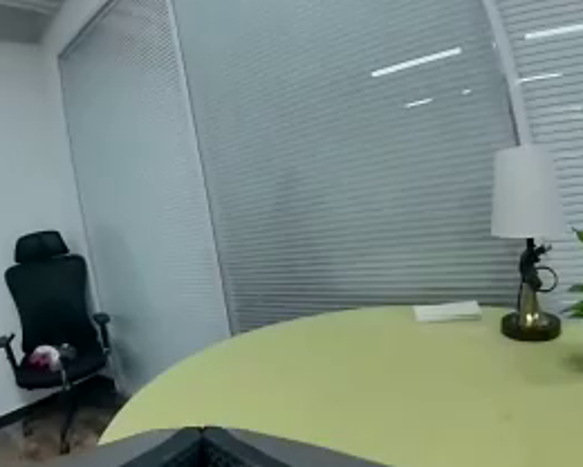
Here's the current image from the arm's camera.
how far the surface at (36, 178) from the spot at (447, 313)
2.29 m

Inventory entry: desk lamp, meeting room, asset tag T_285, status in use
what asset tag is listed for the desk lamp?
The asset tag listed is T_285.

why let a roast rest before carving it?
Resting lets the juices settle so less runs out when you cut it.

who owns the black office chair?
The photo doesn't show who owns the chair.

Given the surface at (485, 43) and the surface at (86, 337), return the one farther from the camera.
the surface at (86, 337)

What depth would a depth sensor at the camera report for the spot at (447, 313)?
0.84 m

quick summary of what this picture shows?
An office-like room with a yellow-green table holding a lamp and a flat white item, a black chair on the left and a striped partition behind.

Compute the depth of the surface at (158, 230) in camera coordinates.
1.53 m

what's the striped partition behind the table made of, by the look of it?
It looks like glass with a striped frosted pattern.

